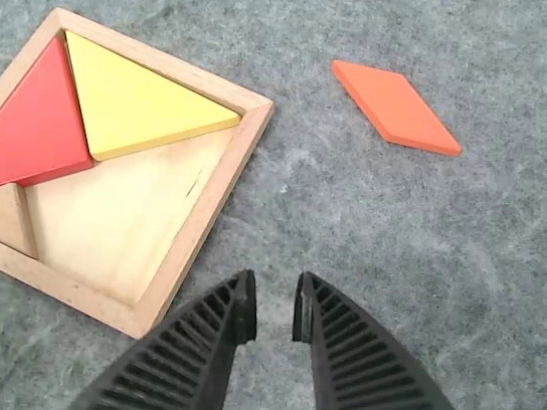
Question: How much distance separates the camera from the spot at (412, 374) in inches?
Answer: 3.5 in

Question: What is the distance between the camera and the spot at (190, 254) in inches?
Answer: 7.7 in

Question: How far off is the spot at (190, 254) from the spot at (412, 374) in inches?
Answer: 4.9 in

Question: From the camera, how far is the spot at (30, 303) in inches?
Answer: 7.7 in

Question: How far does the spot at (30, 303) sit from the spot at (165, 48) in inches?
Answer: 5.4 in

